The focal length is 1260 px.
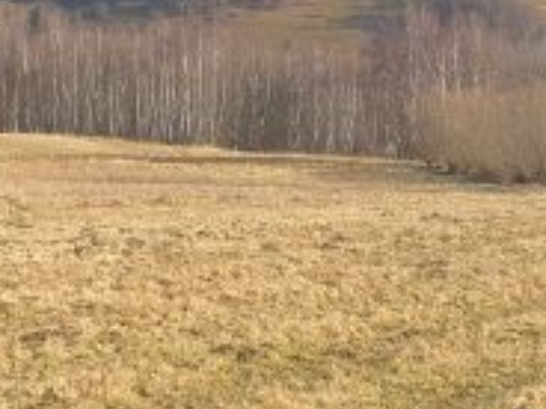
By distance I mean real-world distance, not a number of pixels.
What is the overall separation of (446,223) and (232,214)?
527 centimetres

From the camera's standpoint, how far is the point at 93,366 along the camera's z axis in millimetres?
13733

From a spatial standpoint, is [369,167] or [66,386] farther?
[369,167]

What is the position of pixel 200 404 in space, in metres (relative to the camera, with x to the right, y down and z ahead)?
(-0.73, 1.97, 12.60)

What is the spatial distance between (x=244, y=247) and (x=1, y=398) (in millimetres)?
11456

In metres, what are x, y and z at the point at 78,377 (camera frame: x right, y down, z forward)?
(-2.03, 1.80, 13.12)

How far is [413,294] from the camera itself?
1886 cm

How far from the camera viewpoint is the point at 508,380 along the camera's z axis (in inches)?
562

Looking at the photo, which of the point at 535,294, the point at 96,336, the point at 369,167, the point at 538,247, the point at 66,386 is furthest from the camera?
the point at 369,167

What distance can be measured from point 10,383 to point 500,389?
5127 mm

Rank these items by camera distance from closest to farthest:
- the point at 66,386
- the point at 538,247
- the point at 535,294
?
the point at 66,386 → the point at 535,294 → the point at 538,247

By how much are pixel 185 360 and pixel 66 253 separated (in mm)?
8034

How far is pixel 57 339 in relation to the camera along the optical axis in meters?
14.8

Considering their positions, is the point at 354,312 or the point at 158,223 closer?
the point at 354,312

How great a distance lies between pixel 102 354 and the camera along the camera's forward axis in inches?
562

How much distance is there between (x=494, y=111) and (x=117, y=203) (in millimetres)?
23384

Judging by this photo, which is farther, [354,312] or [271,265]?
[271,265]

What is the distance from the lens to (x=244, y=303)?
17.6m

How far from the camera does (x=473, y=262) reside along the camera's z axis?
22.1 meters

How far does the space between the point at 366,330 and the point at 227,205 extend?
59.4 ft

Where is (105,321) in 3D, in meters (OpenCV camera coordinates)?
(-2.13, 1.48, 15.96)

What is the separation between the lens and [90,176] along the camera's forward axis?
48.2 m

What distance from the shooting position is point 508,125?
5280 centimetres
